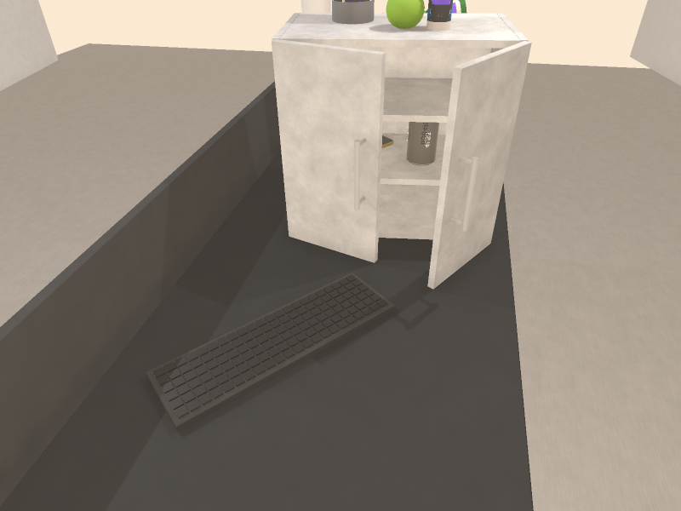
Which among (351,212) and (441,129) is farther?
(441,129)

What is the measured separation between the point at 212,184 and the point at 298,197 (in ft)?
0.85

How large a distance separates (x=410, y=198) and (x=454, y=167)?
1.392 ft

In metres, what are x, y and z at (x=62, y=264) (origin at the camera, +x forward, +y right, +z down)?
(2.359, -1.344, 0.043)

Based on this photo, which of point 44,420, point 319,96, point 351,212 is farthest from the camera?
point 351,212

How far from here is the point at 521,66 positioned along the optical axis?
2.831 ft

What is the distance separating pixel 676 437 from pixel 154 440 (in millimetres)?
1625

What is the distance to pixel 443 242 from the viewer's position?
92.2 cm

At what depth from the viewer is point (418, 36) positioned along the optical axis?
35.44 inches

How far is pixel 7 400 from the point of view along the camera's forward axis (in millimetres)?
670

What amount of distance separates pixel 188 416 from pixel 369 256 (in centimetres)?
49.3

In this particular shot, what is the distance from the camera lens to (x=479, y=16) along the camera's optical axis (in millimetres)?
1043

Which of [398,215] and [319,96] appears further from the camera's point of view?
[398,215]

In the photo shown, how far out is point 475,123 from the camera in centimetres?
82.4

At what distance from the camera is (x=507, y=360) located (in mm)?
828

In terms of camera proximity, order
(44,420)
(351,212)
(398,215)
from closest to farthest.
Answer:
(44,420)
(351,212)
(398,215)

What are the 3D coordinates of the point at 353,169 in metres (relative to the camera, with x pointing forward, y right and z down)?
(0.948, 0.026, -0.168)

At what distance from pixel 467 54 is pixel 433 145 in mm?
242

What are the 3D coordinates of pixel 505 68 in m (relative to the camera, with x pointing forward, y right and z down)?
(0.823, 0.278, -0.315)

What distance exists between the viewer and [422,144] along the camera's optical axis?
1.06m

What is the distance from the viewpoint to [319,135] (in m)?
0.95

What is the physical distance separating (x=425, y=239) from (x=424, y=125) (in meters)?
0.26

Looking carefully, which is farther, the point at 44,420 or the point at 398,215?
the point at 398,215
